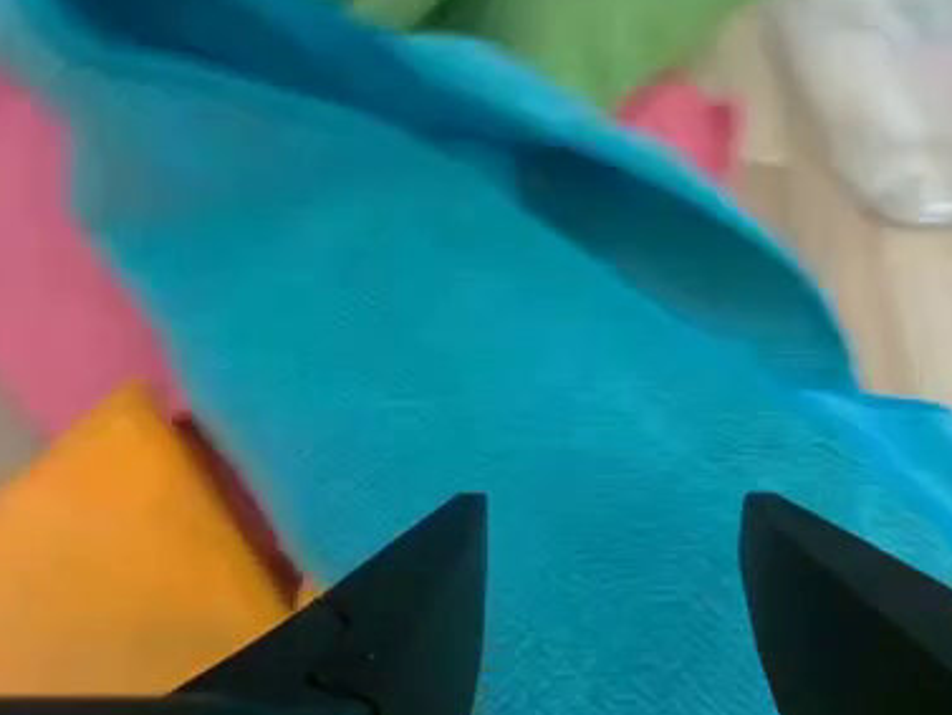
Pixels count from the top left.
- fingertips to the sky-blue microfiber towel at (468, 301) along approach axis: 3.0 inches
- the sky-blue microfiber towel lateral position vs fingertips: left by 1.1 inches
- Tool tip up/down in camera frame to the sky-blue microfiber towel: up
